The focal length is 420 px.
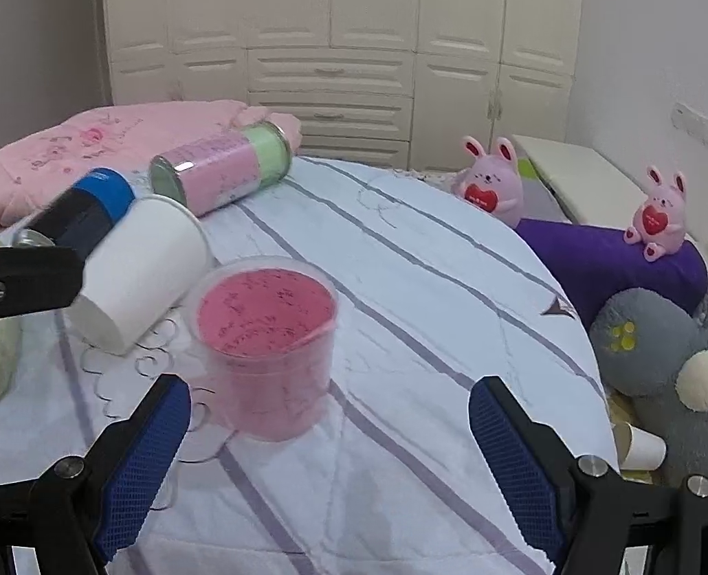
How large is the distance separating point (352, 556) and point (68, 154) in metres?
1.196

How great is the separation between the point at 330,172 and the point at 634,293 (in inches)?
20.86

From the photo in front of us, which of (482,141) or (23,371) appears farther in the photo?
(482,141)

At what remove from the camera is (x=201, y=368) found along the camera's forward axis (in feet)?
0.736

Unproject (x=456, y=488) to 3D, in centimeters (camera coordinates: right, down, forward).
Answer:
(4.7, 8.9, 17.0)

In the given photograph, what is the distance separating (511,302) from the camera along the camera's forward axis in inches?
11.14

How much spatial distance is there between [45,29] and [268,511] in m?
3.466

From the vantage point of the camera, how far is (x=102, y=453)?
0.070 meters

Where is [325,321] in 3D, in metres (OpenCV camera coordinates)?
(-0.012, 0.014, 0.175)

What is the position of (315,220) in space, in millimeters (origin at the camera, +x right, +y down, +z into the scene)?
(-33, -58, 366)

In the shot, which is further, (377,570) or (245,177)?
(245,177)

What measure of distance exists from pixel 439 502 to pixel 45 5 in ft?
11.617

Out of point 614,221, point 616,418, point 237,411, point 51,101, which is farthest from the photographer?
point 51,101

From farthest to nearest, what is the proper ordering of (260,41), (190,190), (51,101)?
1. (51,101)
2. (260,41)
3. (190,190)

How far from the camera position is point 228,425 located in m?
0.194

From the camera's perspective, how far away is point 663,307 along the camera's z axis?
55.7 cm

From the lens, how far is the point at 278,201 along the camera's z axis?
0.395 m

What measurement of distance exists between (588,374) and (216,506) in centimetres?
22.1

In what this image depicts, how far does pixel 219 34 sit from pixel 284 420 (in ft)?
6.654

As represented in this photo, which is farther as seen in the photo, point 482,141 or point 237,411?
point 482,141

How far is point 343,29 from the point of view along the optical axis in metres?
1.644

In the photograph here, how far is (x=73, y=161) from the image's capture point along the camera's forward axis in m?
0.896

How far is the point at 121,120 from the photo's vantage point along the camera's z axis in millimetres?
1211
